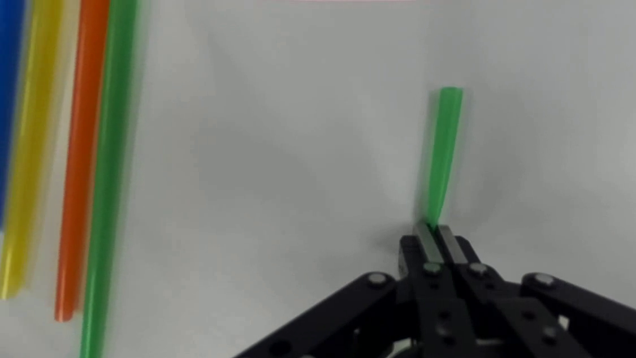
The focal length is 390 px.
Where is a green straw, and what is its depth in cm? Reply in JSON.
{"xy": [450, 94], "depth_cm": 14.2}
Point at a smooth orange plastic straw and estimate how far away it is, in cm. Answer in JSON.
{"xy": [66, 300], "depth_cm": 18.5}
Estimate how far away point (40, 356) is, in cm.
20.8
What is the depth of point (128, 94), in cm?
14.5
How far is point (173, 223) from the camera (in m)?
0.17
